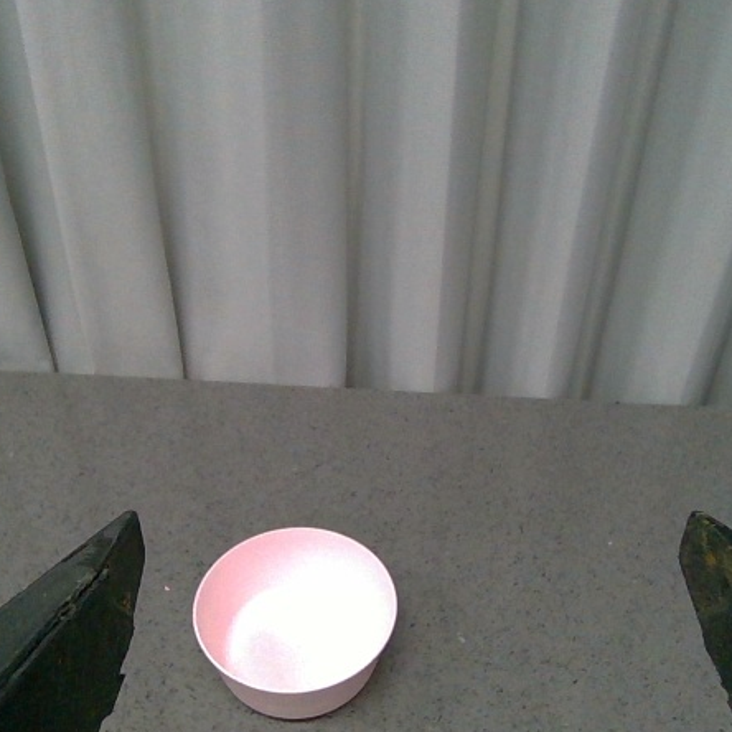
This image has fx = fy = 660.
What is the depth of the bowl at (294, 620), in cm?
41.4
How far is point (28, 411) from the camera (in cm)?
65.3
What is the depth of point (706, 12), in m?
0.532
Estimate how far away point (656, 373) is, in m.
0.682
